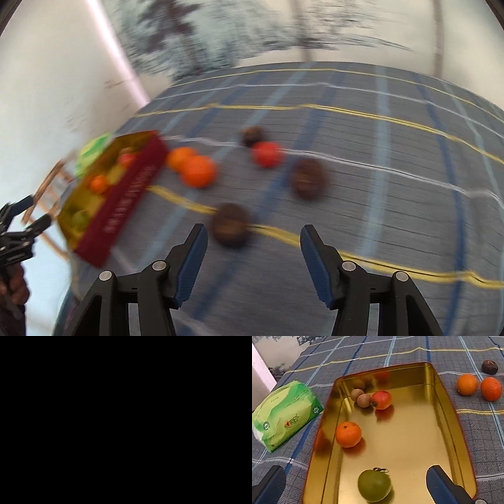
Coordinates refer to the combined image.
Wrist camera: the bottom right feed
Prompt: What would you say the width of the green tomato at (374, 485) is? [m] Reply in plain English.
Response: I'd put it at 0.037m.

Prompt: Depth to the gold tin at (449, 407), please. [m] Reply in plain English.
Response: 0.206m from the camera.

Prompt: Which is further into the scene, the green tomato at (374, 485) or the green tissue pack at (284, 415)? Reply in plain English.
Response: The green tissue pack is more distant.

